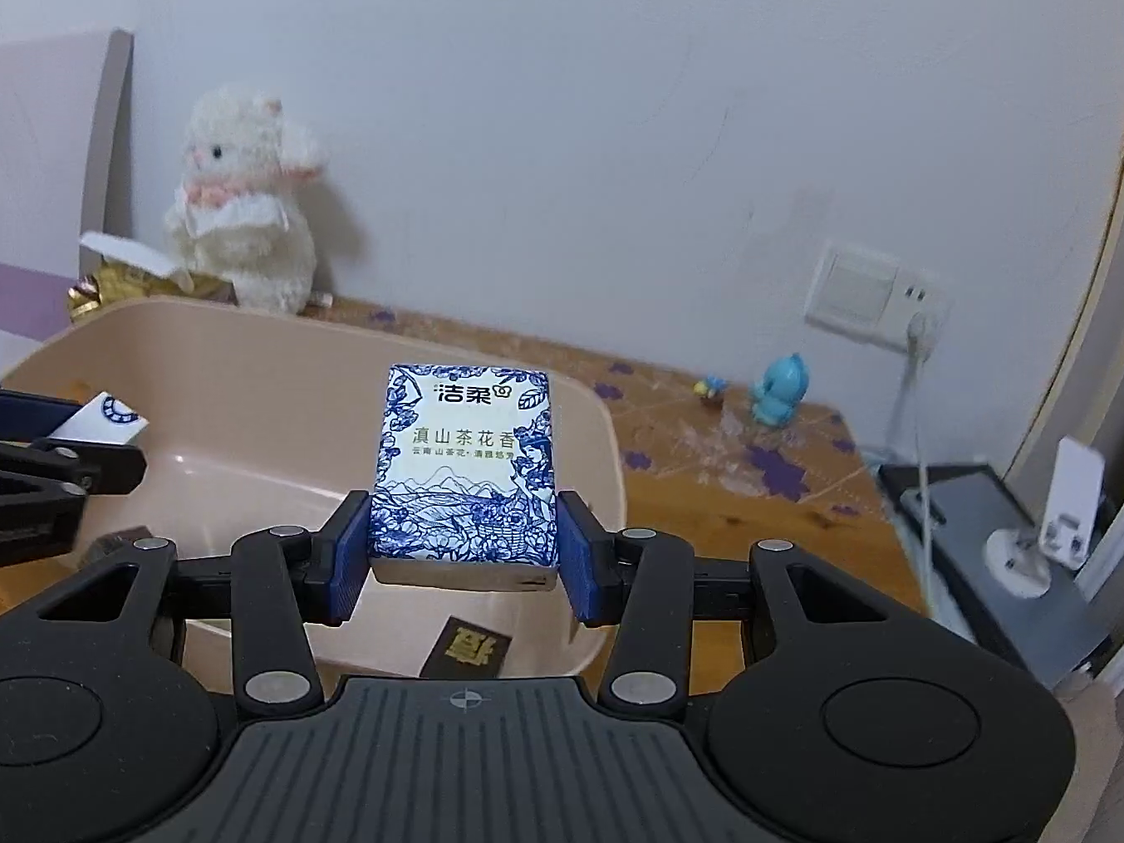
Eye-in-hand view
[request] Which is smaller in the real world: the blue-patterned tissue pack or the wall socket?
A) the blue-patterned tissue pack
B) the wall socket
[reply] A
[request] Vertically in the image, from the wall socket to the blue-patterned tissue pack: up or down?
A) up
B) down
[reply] B
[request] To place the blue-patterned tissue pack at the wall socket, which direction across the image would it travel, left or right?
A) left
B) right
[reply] B
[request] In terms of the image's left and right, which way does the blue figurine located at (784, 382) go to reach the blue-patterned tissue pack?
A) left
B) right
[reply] A
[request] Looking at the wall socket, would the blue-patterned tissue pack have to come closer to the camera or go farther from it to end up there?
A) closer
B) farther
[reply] B
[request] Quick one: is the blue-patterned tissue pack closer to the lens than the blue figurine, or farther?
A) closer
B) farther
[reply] A
